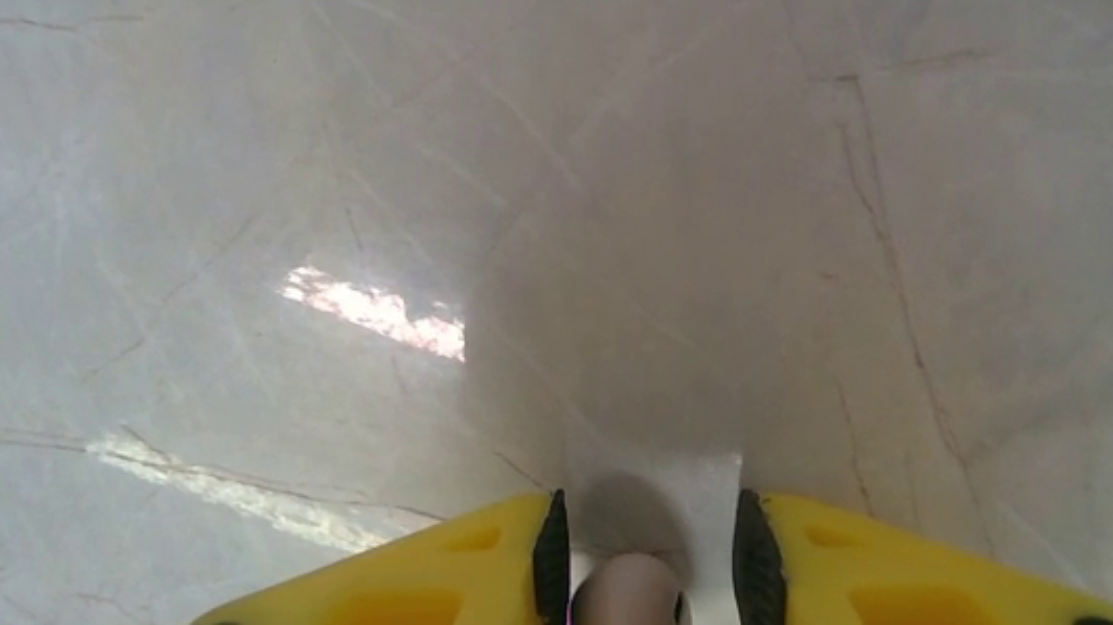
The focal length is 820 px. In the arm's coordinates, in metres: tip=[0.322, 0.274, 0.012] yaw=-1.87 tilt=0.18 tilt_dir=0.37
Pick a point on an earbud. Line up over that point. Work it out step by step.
Earbud: at (630, 609)
Going straight down, the gripper lands at: (654, 534)
Offset right in the picture ≈ -0.002 m
Offset up in the picture ≈ -0.006 m
Picture right, in the arm's axes = (cos(yaw), sin(yaw)) = (cos(-1.87), sin(-1.87)) = (-0.295, -0.956)
Picture up, in the arm's axes = (-sin(yaw), cos(yaw)) = (0.956, -0.295)
Move = offset right × picture right + offset up × picture up = -0.002 × (-0.295, -0.956) + (-0.006) × (0.956, -0.295) = (-0.005, 0.004) m
Target = tip + move = (0.322, 0.274) + (-0.005, 0.004) = (0.317, 0.278) m
Distance to move = √((-0.005)² + 0.004²) = 0.006 m
Lined up to begin with (within 0.02 m)? 0.006 < 0.02, so yes
